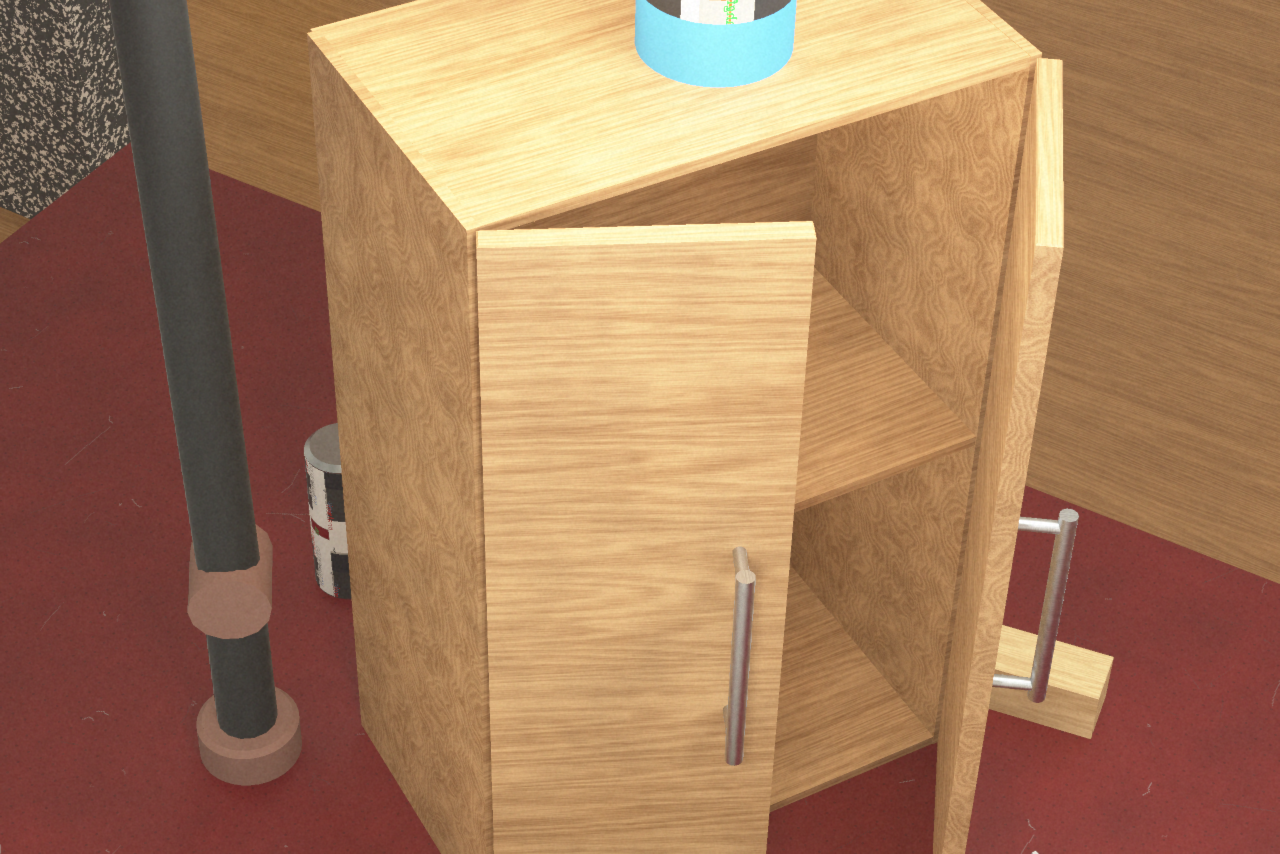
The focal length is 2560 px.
Along the viewing direction, how far away is pixel (184, 605) in m? Number only. -> 1.87
Estimate the true distance between pixel (303, 131) and the block at (1066, 687). (Unit: m) Number only. -> 2.17
Checking: how far is pixel (898, 738) from my camera right now in m? Number only. -> 1.78
what depth is pixel (303, 131) at
(Unit: m) Number only. -> 3.71
Which is closest to the camera between the block at (1066, 687) and pixel (1066, 465)? -> block at (1066, 687)
